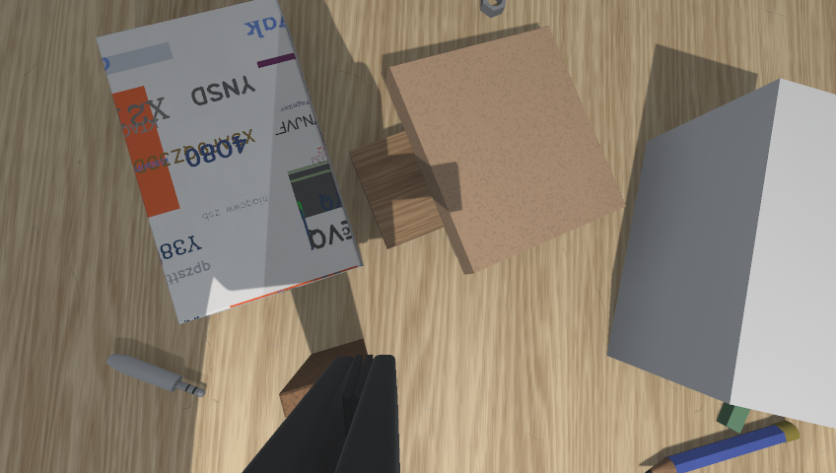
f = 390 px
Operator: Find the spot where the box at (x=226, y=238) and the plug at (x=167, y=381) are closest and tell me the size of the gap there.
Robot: 3.1 cm
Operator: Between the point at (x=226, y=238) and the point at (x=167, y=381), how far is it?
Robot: 7.9 cm
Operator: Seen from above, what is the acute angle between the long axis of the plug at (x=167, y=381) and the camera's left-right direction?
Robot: 22 degrees
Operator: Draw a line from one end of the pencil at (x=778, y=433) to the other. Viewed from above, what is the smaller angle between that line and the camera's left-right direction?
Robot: 13 degrees
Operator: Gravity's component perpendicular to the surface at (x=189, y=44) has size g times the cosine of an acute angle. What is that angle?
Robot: 0 degrees
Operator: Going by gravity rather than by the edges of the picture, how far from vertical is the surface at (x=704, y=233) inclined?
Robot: 0 degrees
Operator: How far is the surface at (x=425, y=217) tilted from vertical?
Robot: 90 degrees
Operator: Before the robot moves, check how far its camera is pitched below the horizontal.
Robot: 83 degrees
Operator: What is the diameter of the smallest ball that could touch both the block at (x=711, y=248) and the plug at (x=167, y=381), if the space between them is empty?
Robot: 21.1 cm
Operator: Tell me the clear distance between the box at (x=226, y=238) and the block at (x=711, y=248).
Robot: 14.2 cm
